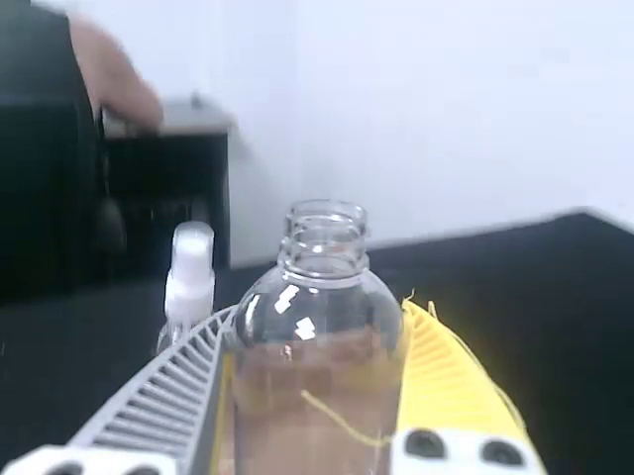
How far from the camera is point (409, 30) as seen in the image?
1.073m

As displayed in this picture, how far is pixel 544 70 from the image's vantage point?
79.2 centimetres

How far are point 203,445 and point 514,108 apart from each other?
911 millimetres

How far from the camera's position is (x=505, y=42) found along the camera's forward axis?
846 millimetres

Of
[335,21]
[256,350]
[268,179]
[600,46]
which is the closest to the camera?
[256,350]

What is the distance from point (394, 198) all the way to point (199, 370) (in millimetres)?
1159

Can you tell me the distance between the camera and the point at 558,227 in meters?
0.646

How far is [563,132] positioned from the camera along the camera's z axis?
782 mm

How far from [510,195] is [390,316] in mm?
870

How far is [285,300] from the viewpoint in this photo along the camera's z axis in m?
0.106

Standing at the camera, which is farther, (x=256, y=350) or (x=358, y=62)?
(x=358, y=62)

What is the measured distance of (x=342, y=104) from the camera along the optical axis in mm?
1402

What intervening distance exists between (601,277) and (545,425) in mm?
271

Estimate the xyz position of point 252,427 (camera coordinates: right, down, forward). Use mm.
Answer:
(-13, 46, 107)

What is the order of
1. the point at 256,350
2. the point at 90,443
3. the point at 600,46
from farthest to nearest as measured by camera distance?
the point at 600,46, the point at 256,350, the point at 90,443

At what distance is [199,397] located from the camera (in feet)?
0.300

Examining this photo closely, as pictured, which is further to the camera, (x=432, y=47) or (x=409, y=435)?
(x=432, y=47)

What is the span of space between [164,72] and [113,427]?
1.839 meters

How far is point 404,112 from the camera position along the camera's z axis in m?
1.132

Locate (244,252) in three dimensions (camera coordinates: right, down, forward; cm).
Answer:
(-27.3, 9.3, 199.6)

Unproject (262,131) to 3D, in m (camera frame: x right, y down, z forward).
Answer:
(-0.178, -0.412, 1.839)

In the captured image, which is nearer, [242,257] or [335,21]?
[335,21]

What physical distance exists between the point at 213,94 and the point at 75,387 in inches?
63.24
